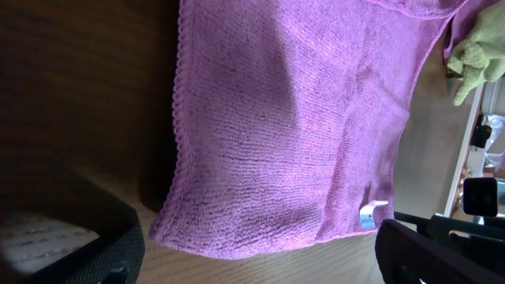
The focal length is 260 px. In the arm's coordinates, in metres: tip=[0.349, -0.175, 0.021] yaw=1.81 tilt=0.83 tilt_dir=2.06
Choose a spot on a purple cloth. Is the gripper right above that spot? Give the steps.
Purple cloth: pixel (298, 69)
Where the gripper would land: (219, 213)
Gap right in the image ~ 0.067 m
Gap up in the image ~ 0.059 m
Image right, in the arm's axes = (cos(yaw), sin(yaw)) = (cos(1.81), sin(1.81)) = (-0.237, 0.972)
Image up, in the arm's axes = (-sin(yaw), cos(yaw)) = (-0.972, -0.237)
Move = gap right * image right + gap up * image up = 0.067 * (-0.237, 0.972) + 0.059 * (-0.972, -0.237) = (-0.073, 0.051) m
Target = tip + move = (0.349, -0.175) + (-0.073, 0.051) = (0.276, -0.124) m
Distance to move = sqrt((-0.073)**2 + 0.051**2) = 0.089 m
Lined up (within 0.02 m)? 0.089 >= 0.02, so no
